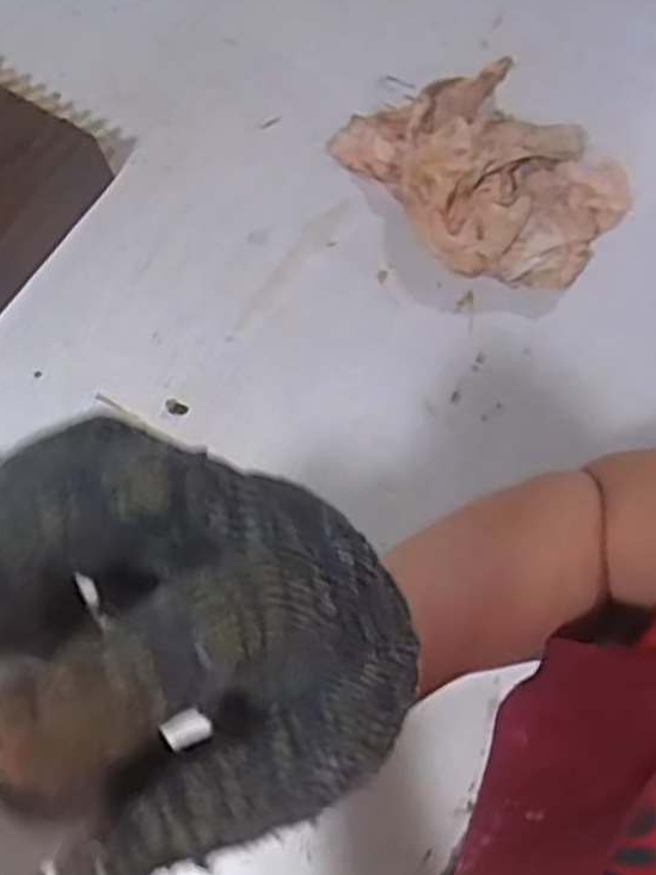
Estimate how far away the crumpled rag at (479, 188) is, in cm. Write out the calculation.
Edge pixels: (390, 107), (572, 285)
Real span ≈ 18.4 cm
Apparent span = √((572 - 390)² + (285 - 107)²) = 255 px
Focal length ≈ 890 px
Distance from the camera = focal length × real span / apparent span = 890 × 18.4 / 255 = 64.2 cm
